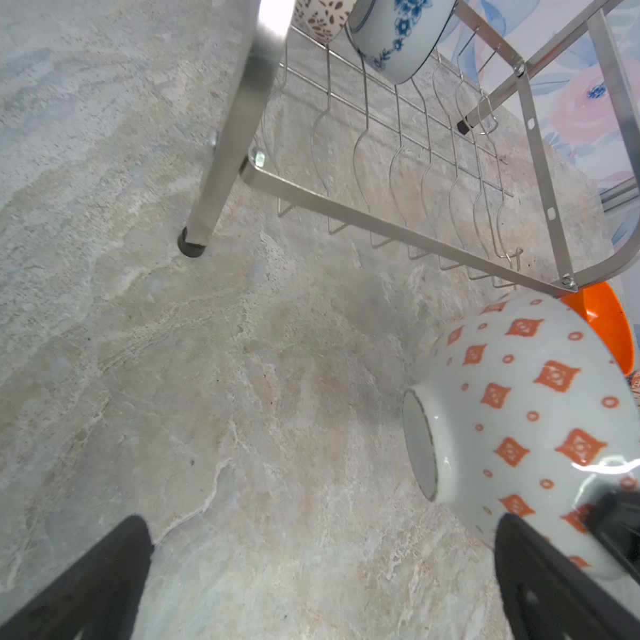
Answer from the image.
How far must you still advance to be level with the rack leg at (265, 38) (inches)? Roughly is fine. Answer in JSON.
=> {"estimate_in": 3}
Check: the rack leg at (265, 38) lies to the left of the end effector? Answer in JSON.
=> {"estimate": true}
